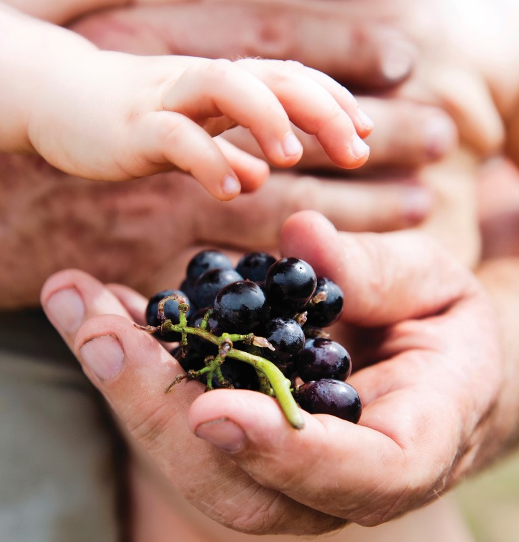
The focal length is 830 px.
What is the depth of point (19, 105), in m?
0.266
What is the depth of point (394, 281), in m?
0.293
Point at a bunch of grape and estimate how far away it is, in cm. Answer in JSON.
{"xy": [259, 331], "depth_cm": 23.0}
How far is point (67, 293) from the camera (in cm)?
27.0
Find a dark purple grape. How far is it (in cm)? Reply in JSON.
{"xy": [330, 399], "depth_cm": 22.1}
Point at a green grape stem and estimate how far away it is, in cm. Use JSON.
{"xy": [235, 353], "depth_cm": 21.1}
